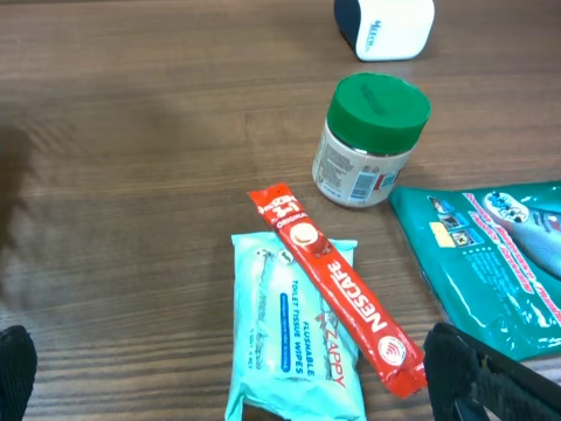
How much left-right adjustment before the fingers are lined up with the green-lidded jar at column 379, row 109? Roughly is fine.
0.10 m right

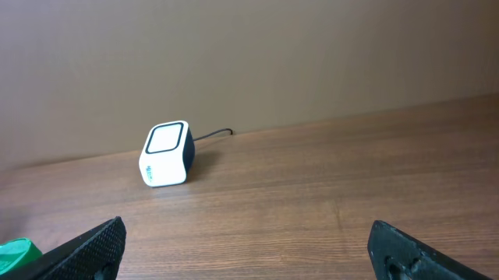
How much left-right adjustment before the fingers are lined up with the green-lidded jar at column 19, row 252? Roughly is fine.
0.26 m left

